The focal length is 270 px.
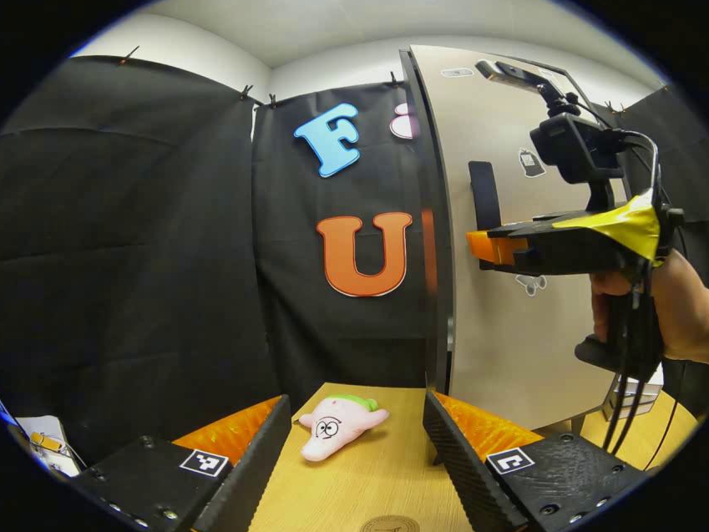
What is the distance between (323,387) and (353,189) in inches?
29.96

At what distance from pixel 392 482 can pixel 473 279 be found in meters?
0.460

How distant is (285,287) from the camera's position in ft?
2.875

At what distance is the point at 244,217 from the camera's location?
0.854 m

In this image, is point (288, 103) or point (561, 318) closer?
point (561, 318)

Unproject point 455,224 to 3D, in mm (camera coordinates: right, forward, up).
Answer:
(136, 340, 66)

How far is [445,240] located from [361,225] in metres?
0.514

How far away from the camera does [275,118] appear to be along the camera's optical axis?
95.0 centimetres

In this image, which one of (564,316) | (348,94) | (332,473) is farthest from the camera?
(348,94)

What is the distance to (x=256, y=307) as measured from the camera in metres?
0.868

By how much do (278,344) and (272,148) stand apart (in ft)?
2.783

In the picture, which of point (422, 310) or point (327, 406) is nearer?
point (327, 406)

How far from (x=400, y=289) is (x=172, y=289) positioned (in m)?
0.687

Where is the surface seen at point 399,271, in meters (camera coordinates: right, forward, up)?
(0.136, 0.799, -0.017)

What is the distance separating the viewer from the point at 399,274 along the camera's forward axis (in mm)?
798

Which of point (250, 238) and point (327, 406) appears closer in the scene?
point (327, 406)

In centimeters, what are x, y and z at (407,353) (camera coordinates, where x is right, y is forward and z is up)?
(16.6, 77.6, -30.8)

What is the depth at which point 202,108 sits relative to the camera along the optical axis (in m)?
0.680

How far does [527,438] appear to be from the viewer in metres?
0.071

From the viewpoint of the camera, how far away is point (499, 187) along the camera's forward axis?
12.74 inches

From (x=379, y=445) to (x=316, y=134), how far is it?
1135 millimetres

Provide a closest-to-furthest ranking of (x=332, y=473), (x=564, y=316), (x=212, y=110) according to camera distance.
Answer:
(x=564, y=316) → (x=332, y=473) → (x=212, y=110)

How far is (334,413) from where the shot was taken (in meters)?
0.498
